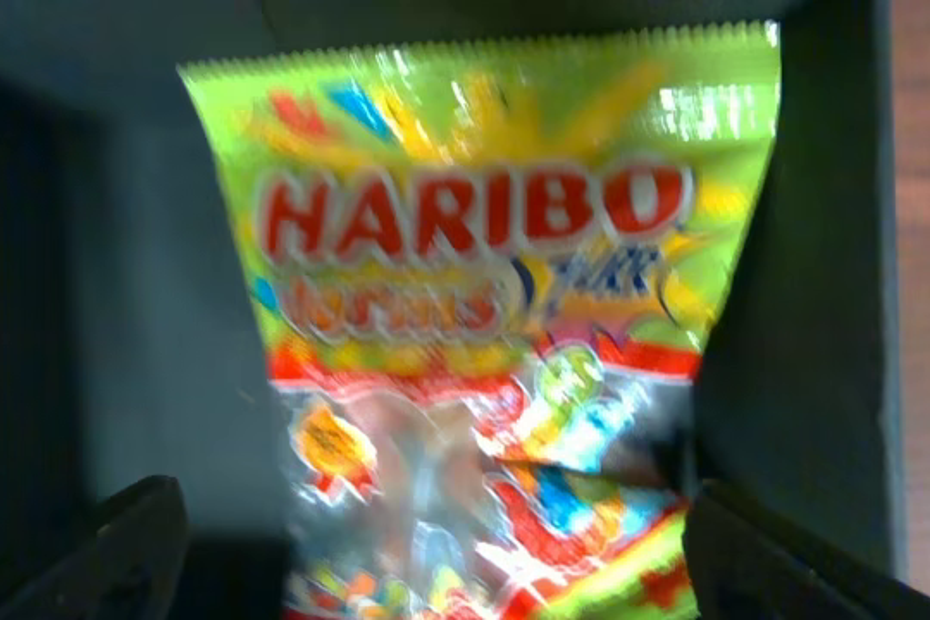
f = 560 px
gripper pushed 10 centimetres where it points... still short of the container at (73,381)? No
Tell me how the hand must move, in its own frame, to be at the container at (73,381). Left 10.7 centimetres, then down 2.0 centimetres, then forward 6.9 centimetres
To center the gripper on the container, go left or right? Left
